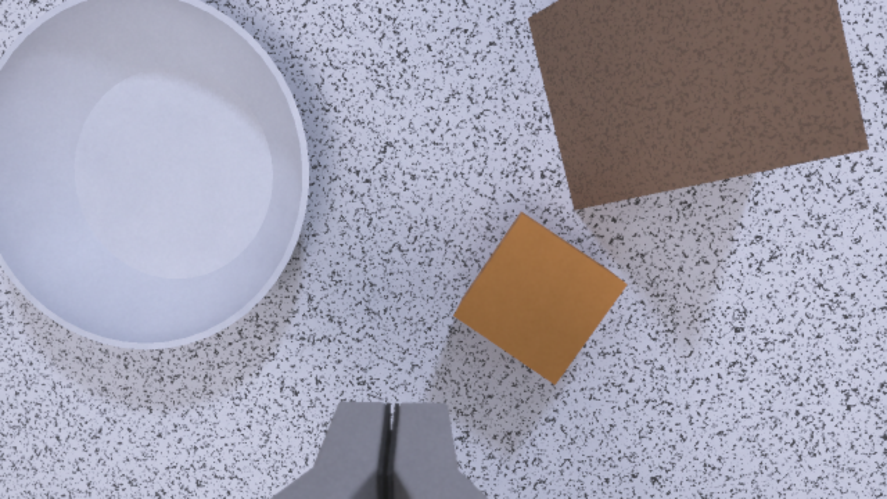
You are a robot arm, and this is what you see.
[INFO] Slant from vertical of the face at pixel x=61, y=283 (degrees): 38°
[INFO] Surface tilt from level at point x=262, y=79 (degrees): 50°
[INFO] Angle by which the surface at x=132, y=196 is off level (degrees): 0°
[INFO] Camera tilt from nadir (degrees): 8°
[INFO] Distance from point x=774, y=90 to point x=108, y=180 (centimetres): 21.9 cm
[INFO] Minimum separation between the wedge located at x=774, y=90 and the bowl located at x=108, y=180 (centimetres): 8.3 cm
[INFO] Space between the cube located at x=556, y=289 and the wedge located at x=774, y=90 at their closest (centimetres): 1.0 cm
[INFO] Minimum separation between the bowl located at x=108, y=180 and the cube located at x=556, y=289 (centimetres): 5.5 cm
